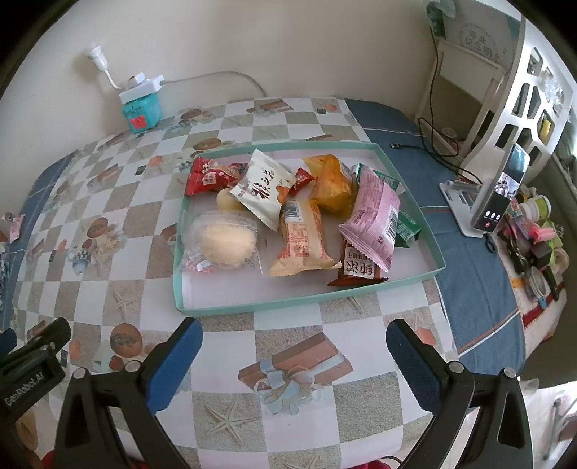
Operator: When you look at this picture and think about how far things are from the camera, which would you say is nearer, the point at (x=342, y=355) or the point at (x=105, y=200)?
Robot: the point at (x=342, y=355)
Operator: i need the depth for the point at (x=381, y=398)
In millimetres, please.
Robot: about 167 mm
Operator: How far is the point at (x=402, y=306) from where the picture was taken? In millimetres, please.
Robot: about 220 mm
